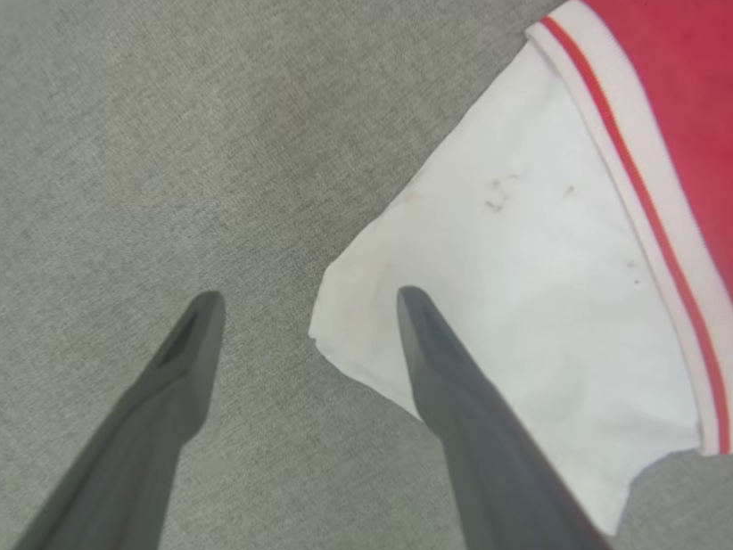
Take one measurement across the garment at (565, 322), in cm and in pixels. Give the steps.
Physical size ~ 13.7 cm
Edge pixels: (409, 183), (697, 440)
Size in pixels = sqrt((697 - 409)**2 + (440 - 183)**2) = 386 px
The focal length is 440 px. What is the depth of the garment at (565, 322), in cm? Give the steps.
Distance from the camera = focal length * physical size / size in pixels = 440 * 13.7 / 386 = 15.6 cm
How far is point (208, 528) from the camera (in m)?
0.167
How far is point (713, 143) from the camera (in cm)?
14.5
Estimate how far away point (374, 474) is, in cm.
16.1
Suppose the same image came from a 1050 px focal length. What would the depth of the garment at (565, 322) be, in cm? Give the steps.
Distance from the camera = focal length * physical size / size in pixels = 1050 * 13.7 / 386 = 37.3 cm
